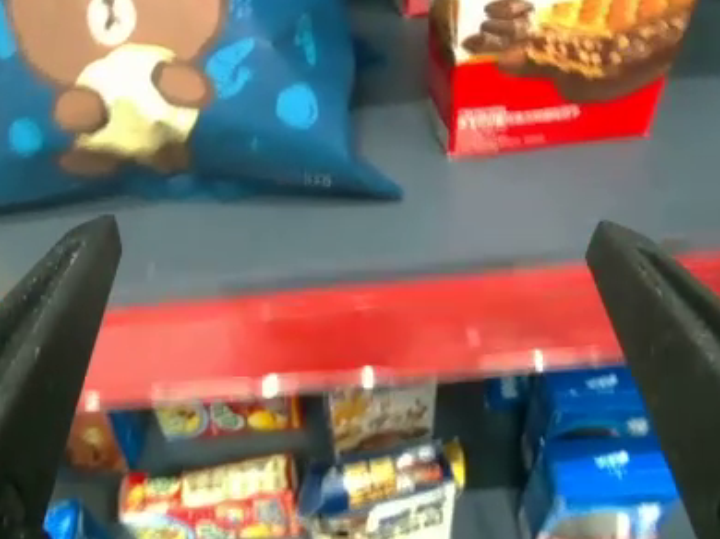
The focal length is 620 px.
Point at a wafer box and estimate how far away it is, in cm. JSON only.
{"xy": [562, 6], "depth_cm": 24.7}
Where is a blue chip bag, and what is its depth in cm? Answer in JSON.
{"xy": [168, 56], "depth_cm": 22.5}
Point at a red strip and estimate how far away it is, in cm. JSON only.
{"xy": [468, 322], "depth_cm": 24.3}
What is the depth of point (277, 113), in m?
0.236
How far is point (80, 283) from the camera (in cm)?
10.4
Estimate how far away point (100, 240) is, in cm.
11.5
